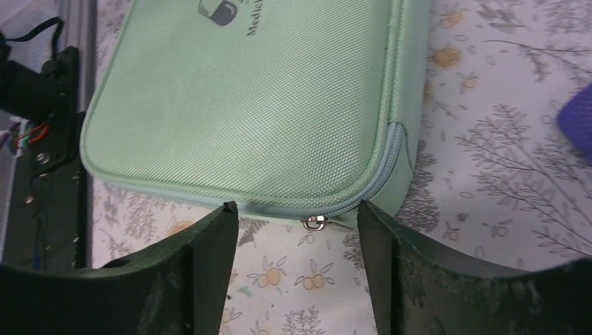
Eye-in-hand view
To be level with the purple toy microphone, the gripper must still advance 5.0cm.
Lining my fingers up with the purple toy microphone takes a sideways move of 15.7cm right.
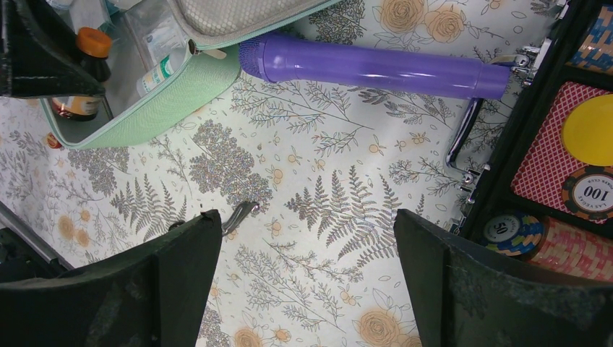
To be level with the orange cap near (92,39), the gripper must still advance 22.7cm.
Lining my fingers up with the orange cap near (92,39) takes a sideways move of 22.0cm left.
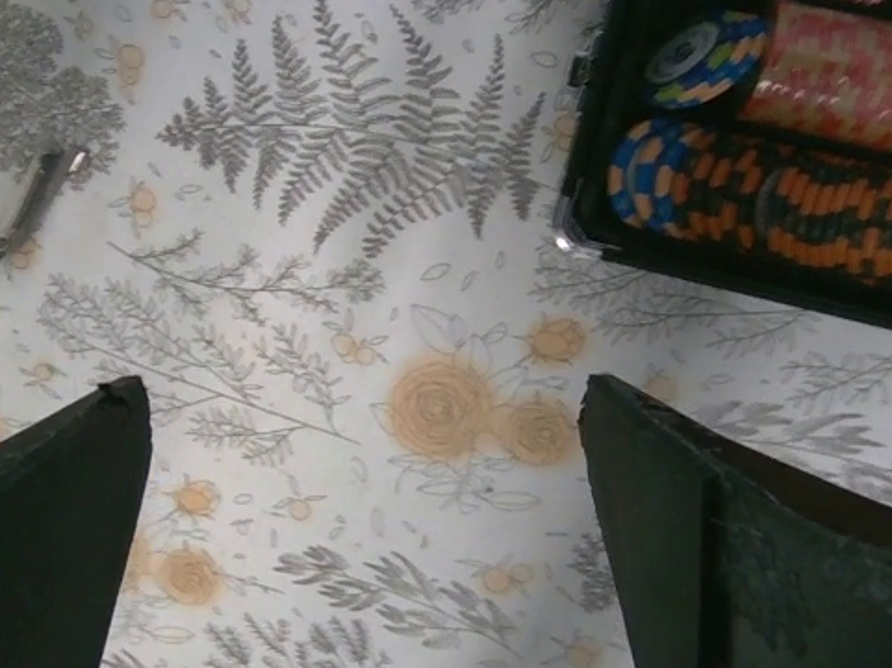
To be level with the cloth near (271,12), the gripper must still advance 21.3cm.
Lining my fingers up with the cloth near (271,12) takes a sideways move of 3.9cm left.
